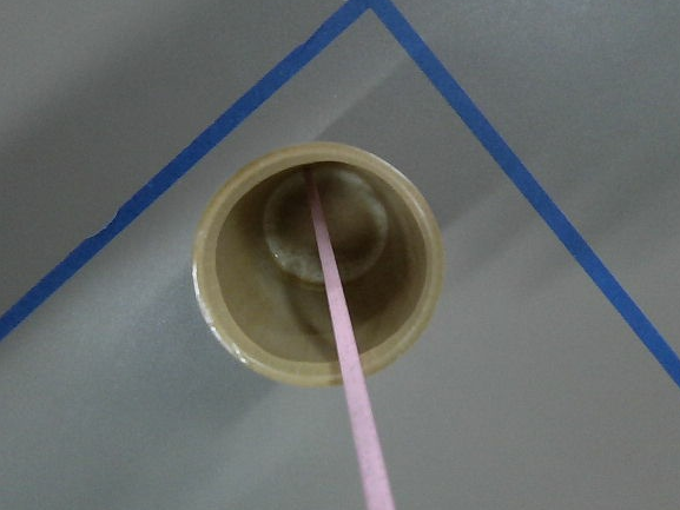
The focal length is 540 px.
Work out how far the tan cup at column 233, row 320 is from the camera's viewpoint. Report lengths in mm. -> 183 millimeters
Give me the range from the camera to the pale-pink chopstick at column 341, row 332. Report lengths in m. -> 0.186 meters
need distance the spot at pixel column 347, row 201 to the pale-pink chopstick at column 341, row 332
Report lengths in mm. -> 116 millimeters
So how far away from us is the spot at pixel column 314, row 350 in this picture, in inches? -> 7.8 inches
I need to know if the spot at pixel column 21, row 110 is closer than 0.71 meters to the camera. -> yes
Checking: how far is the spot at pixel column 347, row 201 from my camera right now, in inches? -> 11.3 inches
